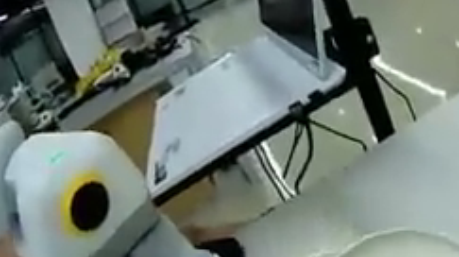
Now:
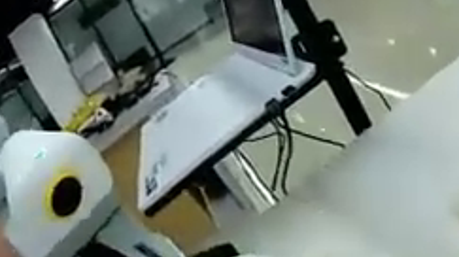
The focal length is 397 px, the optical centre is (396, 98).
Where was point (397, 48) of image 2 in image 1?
[424, 38]
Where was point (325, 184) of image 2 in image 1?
[343, 192]
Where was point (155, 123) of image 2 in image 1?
[173, 98]
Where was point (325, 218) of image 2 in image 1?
[338, 228]
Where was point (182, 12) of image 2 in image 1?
out of view
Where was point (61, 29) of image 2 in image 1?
out of view
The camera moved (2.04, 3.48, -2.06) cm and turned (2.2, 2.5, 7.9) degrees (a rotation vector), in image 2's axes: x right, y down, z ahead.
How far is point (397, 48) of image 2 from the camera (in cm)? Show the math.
Same point in image 1: (424, 38)
Lens distortion: small
With the camera's turn undone = (424, 38) rotated by (-2.2, -2.5, -7.9) degrees = (399, 51)
Disparity in y = 51 - 48 = 3 px, too small to triangulate
Estimated depth ~ 278.3 cm
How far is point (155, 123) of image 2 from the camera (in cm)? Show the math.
Same point in image 1: (173, 98)
Lens distortion: too large to triangulate
Estimated depth ~ 59.3 cm
